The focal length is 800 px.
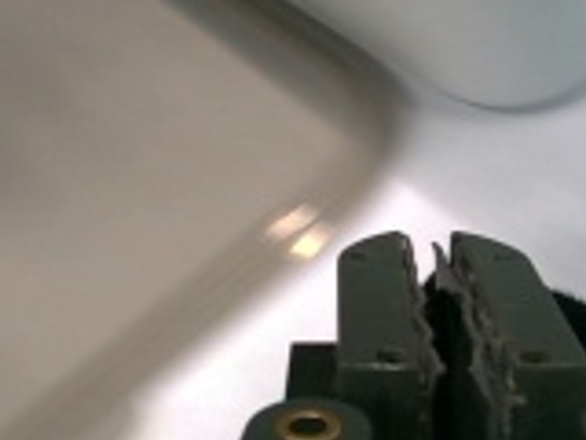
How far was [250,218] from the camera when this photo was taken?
7.53 inches

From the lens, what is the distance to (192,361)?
0.173 metres

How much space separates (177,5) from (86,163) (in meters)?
0.063

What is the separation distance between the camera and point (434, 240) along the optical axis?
0.573 feet

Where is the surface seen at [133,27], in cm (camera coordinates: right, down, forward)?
(-4.8, -5.9, 25.1)

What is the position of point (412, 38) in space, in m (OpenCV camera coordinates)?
(0.028, -0.042, 0.185)

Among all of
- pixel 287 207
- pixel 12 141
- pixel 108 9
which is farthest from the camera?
pixel 108 9

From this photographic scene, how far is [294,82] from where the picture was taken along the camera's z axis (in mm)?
215

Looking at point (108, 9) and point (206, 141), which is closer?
point (206, 141)

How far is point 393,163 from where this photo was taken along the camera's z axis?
0.190m

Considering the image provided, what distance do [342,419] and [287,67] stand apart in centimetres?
16.0

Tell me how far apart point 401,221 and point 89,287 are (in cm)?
7.5

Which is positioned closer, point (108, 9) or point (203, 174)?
point (203, 174)

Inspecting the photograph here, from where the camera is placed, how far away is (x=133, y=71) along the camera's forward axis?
0.238 metres

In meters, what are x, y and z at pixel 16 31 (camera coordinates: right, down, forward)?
(-0.089, -0.061, 0.267)

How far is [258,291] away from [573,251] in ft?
0.226

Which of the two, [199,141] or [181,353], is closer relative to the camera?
[181,353]

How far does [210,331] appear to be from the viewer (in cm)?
17.6

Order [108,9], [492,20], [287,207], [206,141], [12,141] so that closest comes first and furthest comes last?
1. [492,20]
2. [287,207]
3. [206,141]
4. [12,141]
5. [108,9]

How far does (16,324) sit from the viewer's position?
19.3cm

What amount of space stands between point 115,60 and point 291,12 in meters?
0.055

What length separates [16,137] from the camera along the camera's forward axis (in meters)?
0.235

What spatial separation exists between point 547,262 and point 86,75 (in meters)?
0.149
